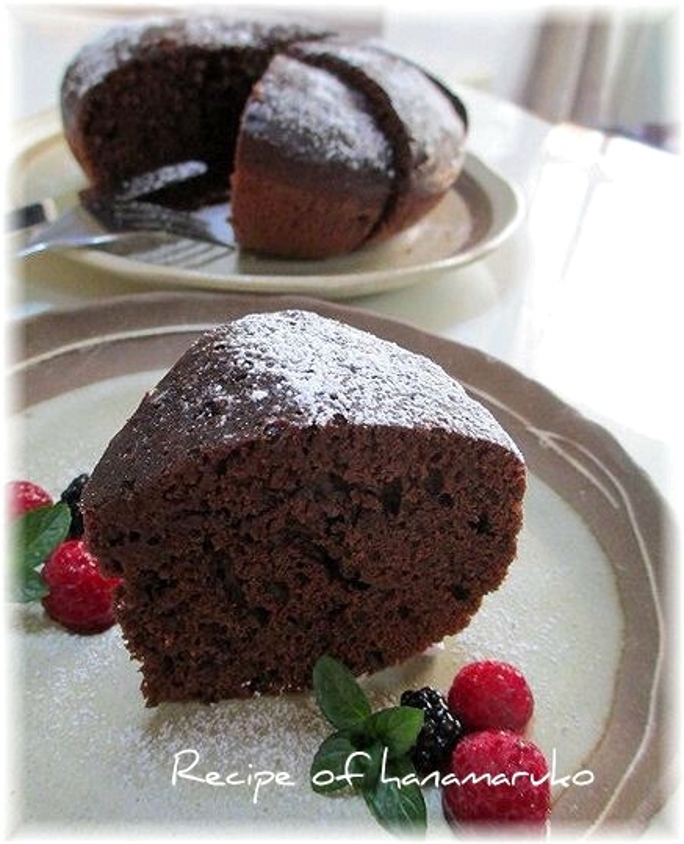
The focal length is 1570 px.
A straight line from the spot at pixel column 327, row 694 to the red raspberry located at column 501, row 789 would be 1.7 in long.
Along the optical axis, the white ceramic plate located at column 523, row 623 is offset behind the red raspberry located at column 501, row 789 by 2.0 in.
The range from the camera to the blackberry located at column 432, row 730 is 13.5 in.
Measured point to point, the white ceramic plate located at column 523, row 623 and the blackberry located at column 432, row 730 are 1.9 in apart.
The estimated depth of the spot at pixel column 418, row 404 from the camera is 13.8 in.
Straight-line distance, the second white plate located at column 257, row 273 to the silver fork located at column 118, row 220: 1.9 in.
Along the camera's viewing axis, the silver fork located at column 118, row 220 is 20.3 in out.
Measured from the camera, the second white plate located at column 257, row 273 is 20.2 in away.
